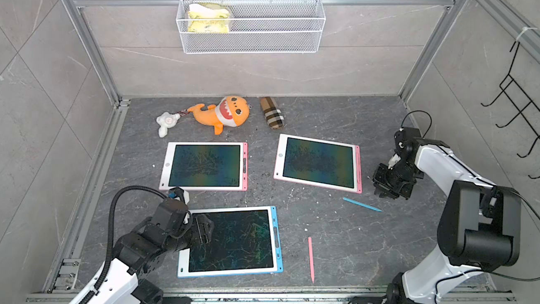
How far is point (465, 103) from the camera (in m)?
0.957
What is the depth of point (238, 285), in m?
0.795
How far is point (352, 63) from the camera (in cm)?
114.1
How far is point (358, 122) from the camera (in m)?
1.151
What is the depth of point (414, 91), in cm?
121.5
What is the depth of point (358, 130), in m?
1.130
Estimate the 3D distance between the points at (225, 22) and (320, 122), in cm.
52.3
